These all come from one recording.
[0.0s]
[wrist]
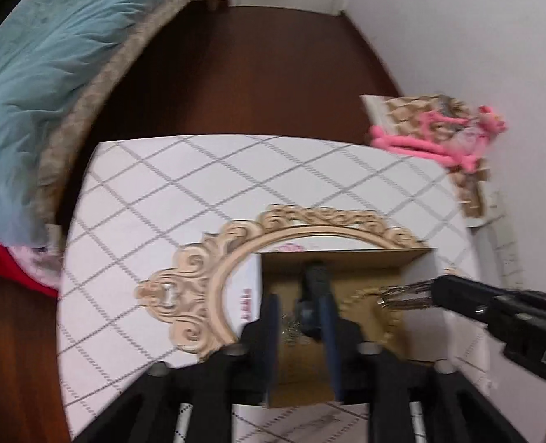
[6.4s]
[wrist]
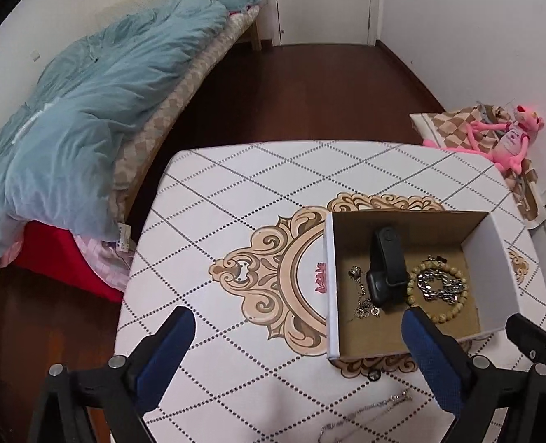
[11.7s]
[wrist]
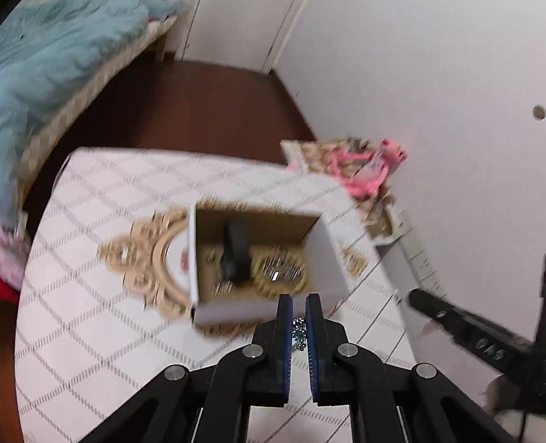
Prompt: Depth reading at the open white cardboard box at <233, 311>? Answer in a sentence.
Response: The open white cardboard box at <233, 311> lies at roughly 243 mm from the camera.

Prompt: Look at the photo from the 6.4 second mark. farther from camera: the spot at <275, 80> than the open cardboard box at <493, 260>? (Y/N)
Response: Y

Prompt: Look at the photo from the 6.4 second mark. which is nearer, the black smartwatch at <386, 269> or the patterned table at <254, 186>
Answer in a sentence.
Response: Comparing how far the black smartwatch at <386, 269> and the patterned table at <254, 186> are from the camera, the nearer is the black smartwatch.

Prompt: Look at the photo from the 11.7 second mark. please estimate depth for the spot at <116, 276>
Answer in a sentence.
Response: The spot at <116, 276> lies at roughly 265 mm from the camera.

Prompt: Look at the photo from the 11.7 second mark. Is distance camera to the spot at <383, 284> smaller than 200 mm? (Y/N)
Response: N

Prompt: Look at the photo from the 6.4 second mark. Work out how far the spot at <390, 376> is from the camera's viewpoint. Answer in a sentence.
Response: The estimated depth of the spot at <390, 376> from the camera is 189 mm.

